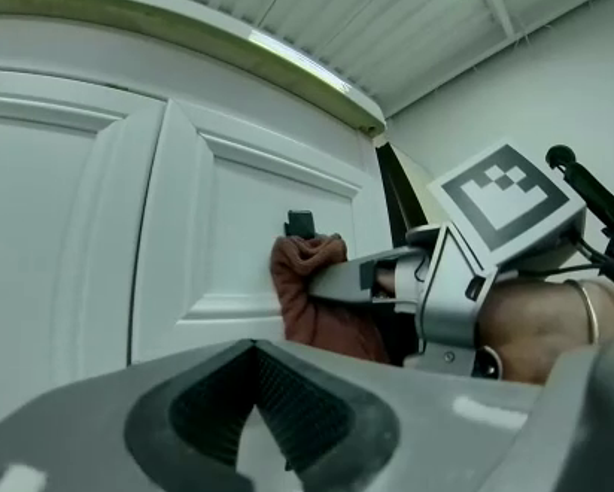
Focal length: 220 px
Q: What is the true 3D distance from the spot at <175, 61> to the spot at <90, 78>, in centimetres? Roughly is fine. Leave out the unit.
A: 9
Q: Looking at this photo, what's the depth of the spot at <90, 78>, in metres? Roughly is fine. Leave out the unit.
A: 0.11
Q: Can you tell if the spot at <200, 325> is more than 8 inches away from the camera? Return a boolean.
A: False
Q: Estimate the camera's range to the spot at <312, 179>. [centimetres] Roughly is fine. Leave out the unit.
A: 26
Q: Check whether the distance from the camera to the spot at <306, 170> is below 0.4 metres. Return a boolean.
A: True
